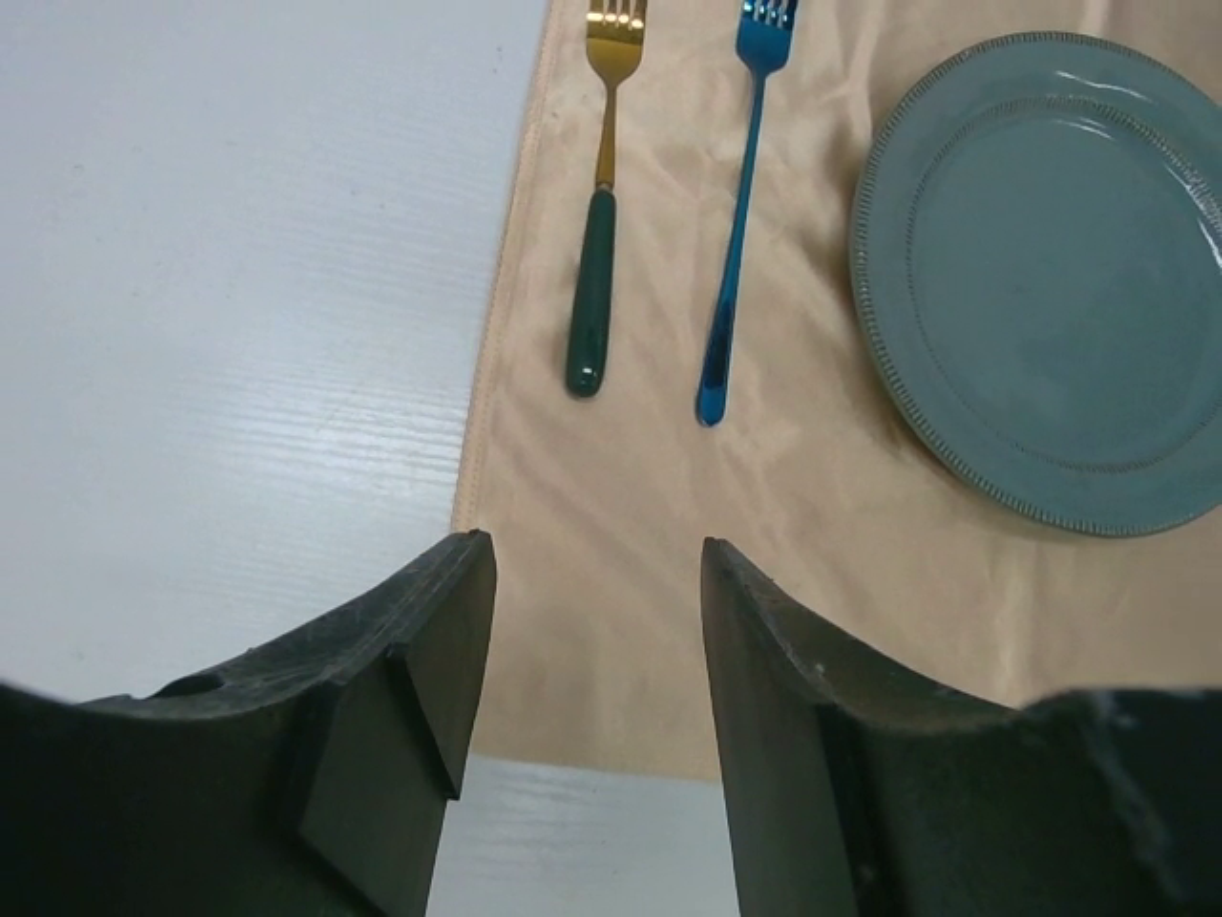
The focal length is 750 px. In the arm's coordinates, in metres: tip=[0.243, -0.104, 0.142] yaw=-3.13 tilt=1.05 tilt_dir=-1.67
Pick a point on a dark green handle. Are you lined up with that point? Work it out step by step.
Dark green handle: pixel (592, 304)
Spot straight below the gripper: (543, 560)
Offset right in the image ~ 0.015 m
Offset up in the image ~ 0.097 m
Image right, in the arm's axes = (cos(yaw), sin(yaw)) = (cos(-3.13), sin(-3.13)) = (-1.000, -0.012)
Image up, in the arm's axes = (-sin(yaw), cos(yaw)) = (0.012, -1.000)
Move = offset right * image right + offset up * image up = 0.015 * (-1.000, -0.012) + 0.097 * (0.012, -1.000) = (-0.014, -0.097) m
Target = tip + move = (0.243, -0.104) + (-0.014, -0.097) = (0.229, -0.201) m
Distance to move = sqrt((-0.014)**2 + (-0.097)**2) = 0.098 m
Lined up (within 0.02 m)? 0.098 >= 0.02, so no
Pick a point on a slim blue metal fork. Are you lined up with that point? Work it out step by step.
Slim blue metal fork: pixel (766, 29)
Spot straight below the gripper: (543, 560)
Offset right in the image ~ 0.089 m
Offset up in the image ~ 0.225 m
Image right, in the arm's axes = (cos(yaw), sin(yaw)) = (cos(-3.13), sin(-3.13)) = (-1.000, -0.012)
Image up, in the arm's axes = (-sin(yaw), cos(yaw)) = (0.012, -1.000)
Move = offset right * image right + offset up * image up = 0.089 * (-1.000, -0.012) + 0.225 * (0.012, -1.000) = (-0.086, -0.226) m
Target = tip + move = (0.243, -0.104) + (-0.086, -0.226) = (0.157, -0.330) m
Distance to move = sqrt((-0.086)**2 + (-0.226)**2) = 0.242 m
Lined up (within 0.02 m)? 0.242 >= 0.02, so no
